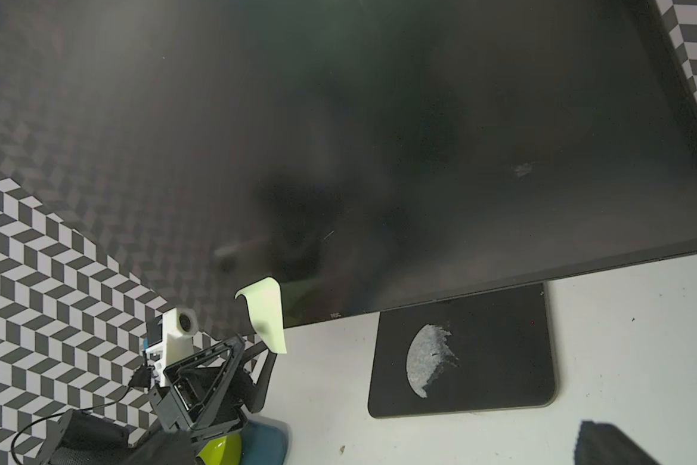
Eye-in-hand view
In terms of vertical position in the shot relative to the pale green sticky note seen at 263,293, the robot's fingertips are further down.
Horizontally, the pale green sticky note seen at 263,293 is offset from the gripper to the left.
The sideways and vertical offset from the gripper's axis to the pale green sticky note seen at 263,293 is 3 in to the left and 6 in down.
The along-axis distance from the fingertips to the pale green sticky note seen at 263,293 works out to 10 in.
